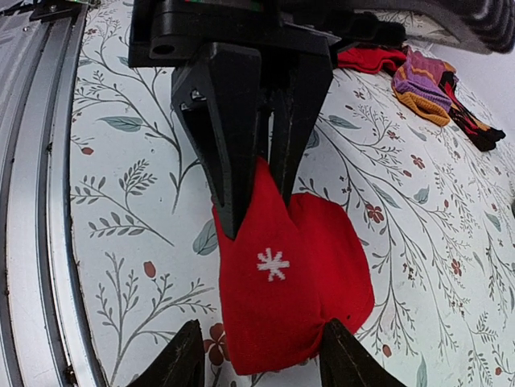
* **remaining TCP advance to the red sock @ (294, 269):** 14 mm
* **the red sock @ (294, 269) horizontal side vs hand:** right
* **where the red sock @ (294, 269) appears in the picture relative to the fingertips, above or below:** above
